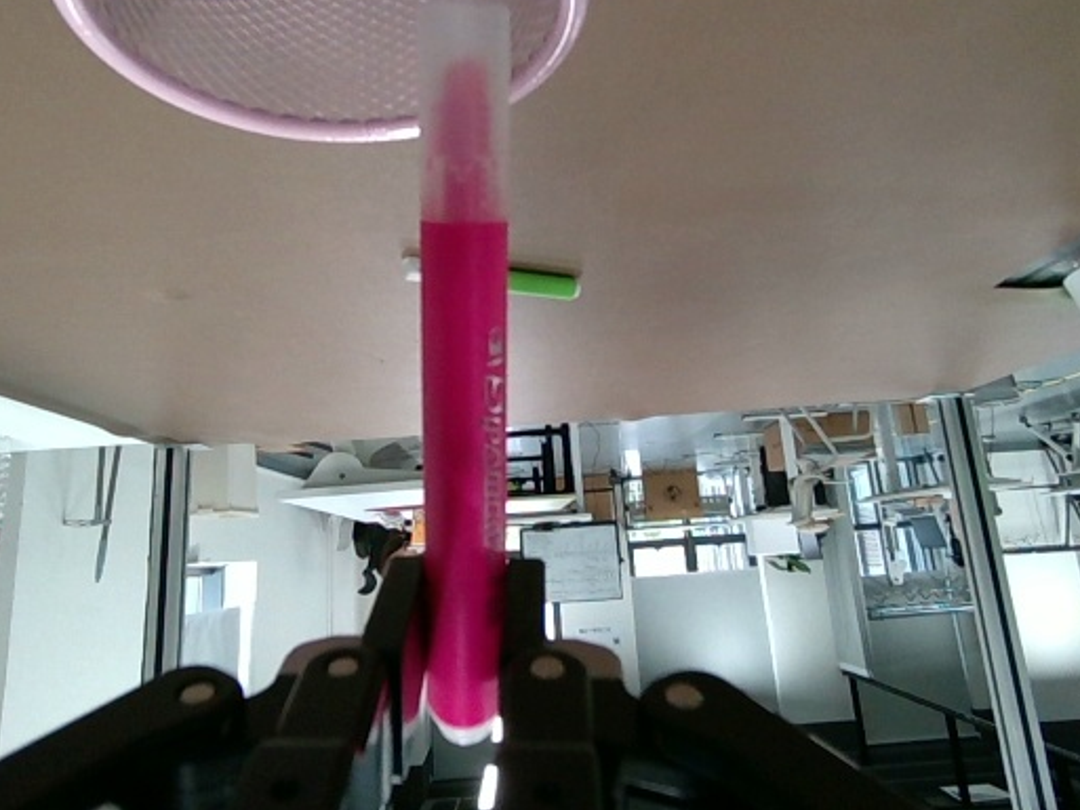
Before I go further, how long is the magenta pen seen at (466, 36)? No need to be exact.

12 cm

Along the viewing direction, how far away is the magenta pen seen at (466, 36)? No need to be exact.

13 cm

